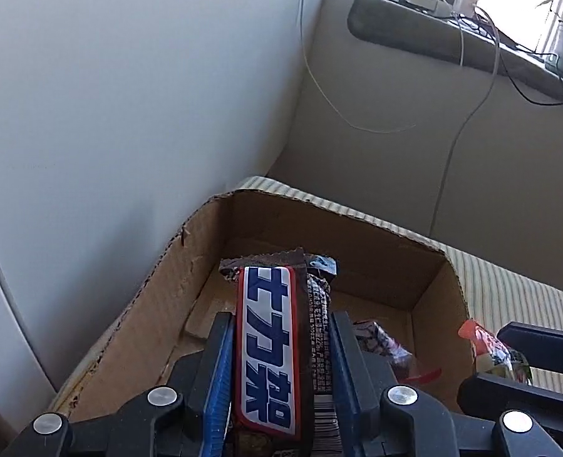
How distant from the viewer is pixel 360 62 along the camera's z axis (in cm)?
59.9

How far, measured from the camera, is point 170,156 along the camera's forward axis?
0.848ft

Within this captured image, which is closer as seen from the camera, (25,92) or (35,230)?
(25,92)

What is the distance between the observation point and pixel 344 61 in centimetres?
60.6

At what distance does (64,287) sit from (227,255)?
0.131m

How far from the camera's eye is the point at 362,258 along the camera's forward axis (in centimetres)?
26.6

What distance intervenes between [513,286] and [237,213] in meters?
0.280

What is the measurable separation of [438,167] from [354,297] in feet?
1.524

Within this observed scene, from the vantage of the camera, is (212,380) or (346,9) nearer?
(212,380)

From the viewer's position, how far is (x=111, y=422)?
72mm

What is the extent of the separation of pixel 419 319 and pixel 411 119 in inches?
18.17

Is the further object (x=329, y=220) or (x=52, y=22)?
(x=329, y=220)

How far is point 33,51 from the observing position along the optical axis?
10.3 cm

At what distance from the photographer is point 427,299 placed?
0.256 m

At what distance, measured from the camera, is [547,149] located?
56.7cm

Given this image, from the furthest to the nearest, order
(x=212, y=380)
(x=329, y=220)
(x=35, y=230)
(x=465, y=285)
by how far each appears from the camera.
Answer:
(x=465, y=285)
(x=329, y=220)
(x=35, y=230)
(x=212, y=380)

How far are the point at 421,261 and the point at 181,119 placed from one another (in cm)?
19.3

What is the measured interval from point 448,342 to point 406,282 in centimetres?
6.5

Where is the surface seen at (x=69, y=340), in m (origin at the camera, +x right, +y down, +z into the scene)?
(-0.119, 0.063, 0.187)

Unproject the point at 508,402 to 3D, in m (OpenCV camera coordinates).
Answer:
(0.075, 0.058, 0.102)

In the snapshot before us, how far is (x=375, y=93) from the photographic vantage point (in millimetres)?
620

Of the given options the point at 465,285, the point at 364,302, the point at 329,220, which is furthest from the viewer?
the point at 465,285

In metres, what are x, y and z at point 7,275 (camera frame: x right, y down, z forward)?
(-0.110, 0.019, 0.126)
